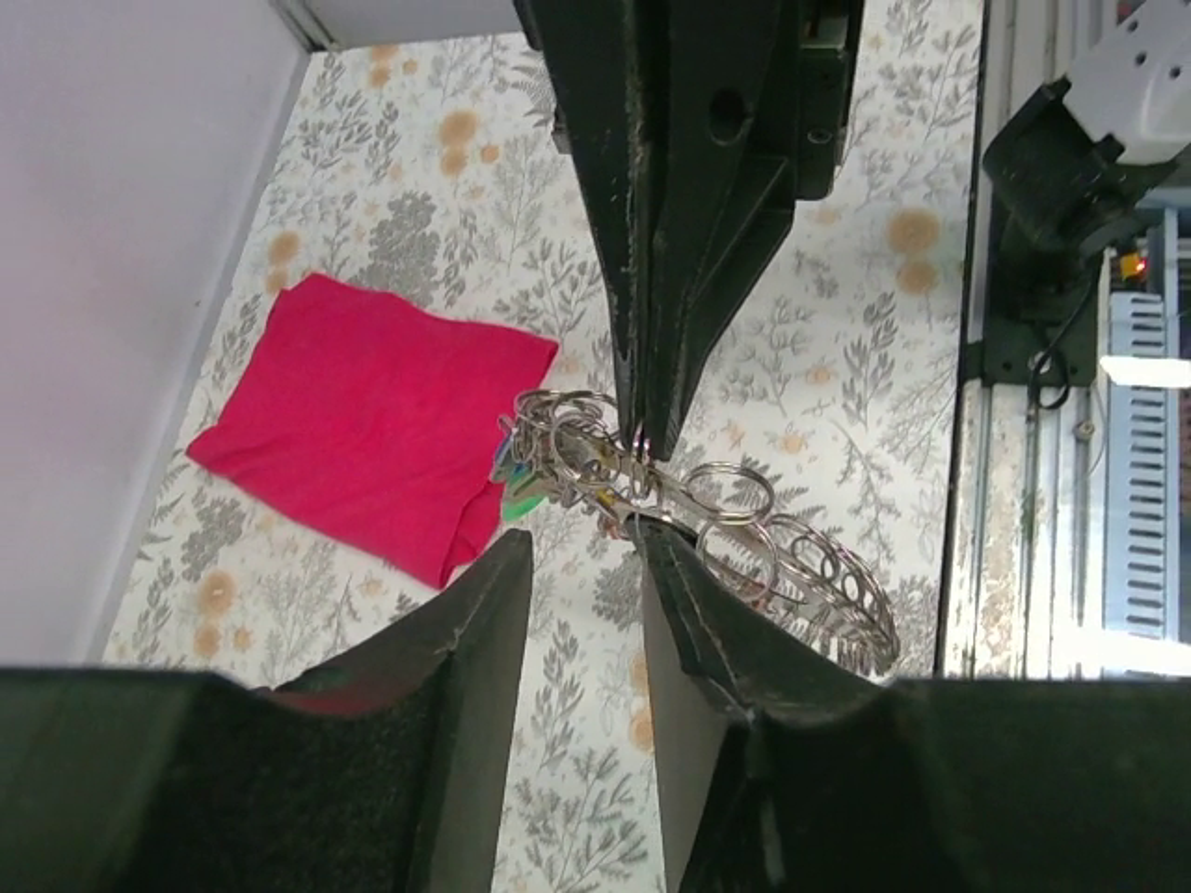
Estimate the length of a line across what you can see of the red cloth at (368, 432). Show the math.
Physical size: about 21.4 cm
Edges: (322, 531), (426, 312)
Size in pixels = sqrt((426 - 322)^2 + (531 - 312)^2) = 242 px
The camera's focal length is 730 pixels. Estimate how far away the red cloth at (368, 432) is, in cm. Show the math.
Distance from the camera = focal length * physical size / size in pixels = 730 * 21.4 / 242 = 64.6 cm
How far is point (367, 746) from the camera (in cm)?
4.9
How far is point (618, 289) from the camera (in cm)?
16.1
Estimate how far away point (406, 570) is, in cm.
58.7
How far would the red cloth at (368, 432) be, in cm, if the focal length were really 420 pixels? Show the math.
Distance from the camera = focal length * physical size / size in pixels = 420 * 21.4 / 242 = 37.1 cm
